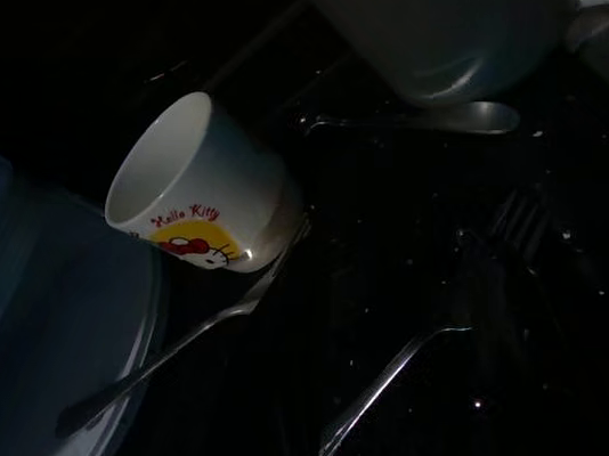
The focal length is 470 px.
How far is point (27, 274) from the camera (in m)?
0.29
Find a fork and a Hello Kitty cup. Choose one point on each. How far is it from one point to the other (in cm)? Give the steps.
Fork: pixel (395, 374), depth ~ 17.1 cm
Hello Kitty cup: pixel (200, 186), depth ~ 22.5 cm
Offset in the image plane ~ 11.4 cm
Depth offset = 22.5 - 17.1 = 5.4 cm
Total distance = sqrt(offset in the image plane**2 + depth offset**2) = sqrt(11.4**2 + 5.4**2) = 12.6 cm
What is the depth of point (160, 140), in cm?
28.0
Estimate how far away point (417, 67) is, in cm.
21.8
